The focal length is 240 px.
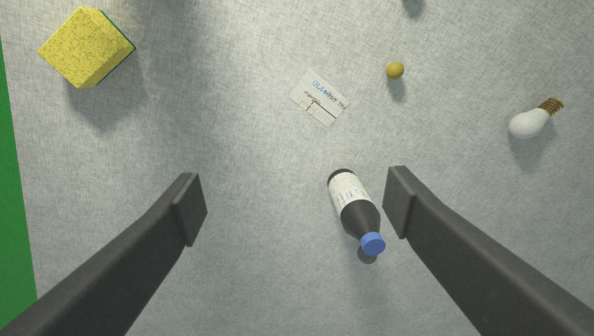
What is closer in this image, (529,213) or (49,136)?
(49,136)

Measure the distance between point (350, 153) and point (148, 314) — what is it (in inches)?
24.36

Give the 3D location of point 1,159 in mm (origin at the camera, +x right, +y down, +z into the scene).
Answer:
(-1495, -41, 1240)

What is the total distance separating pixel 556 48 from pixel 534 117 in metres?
0.112

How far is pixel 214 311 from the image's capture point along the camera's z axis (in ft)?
2.012

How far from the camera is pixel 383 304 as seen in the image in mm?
662

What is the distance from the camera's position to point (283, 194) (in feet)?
1.554

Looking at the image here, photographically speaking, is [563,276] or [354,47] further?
[563,276]

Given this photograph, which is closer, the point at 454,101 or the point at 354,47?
the point at 354,47

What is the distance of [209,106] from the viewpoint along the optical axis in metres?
0.386

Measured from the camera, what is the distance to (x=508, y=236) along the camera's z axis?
1.917 ft

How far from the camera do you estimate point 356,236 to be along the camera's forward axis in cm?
34.4

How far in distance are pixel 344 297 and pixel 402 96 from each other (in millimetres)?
509

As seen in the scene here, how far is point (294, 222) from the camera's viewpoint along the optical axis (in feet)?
1.662

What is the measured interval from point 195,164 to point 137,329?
50.8 centimetres

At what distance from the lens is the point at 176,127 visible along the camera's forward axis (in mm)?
396

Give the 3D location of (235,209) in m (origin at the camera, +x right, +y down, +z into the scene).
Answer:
(-0.121, 0.082, 0.479)
